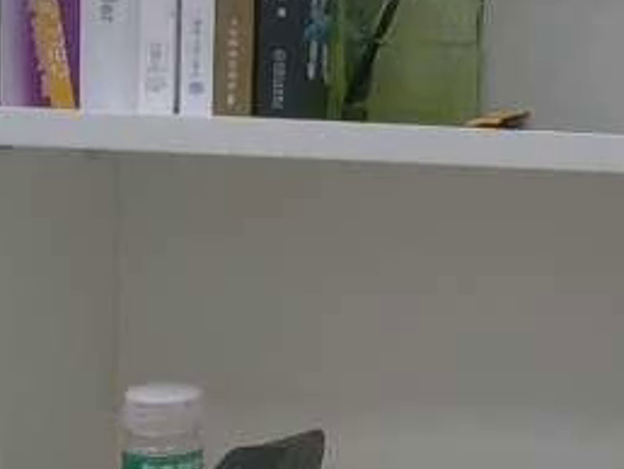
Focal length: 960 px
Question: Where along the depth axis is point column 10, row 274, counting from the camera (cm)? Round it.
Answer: 57 centimeters

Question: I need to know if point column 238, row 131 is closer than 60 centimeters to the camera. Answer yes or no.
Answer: Yes

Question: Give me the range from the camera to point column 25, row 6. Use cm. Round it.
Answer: 53 centimeters

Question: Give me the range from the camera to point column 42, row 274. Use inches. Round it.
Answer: 24 inches

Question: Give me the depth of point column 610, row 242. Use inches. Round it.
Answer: 26 inches

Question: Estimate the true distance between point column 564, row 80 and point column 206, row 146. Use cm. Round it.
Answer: 31 centimeters

